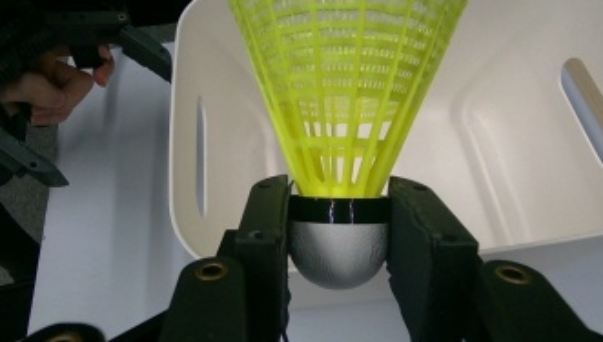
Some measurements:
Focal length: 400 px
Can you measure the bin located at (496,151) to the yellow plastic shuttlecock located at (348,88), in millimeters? 306 millimeters
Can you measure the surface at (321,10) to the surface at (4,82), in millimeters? 241 millimeters
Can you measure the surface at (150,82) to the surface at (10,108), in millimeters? 150 millimeters
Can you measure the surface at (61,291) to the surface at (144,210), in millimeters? 88 millimeters
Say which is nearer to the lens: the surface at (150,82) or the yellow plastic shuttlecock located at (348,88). The yellow plastic shuttlecock located at (348,88)
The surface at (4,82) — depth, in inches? 9.3 inches
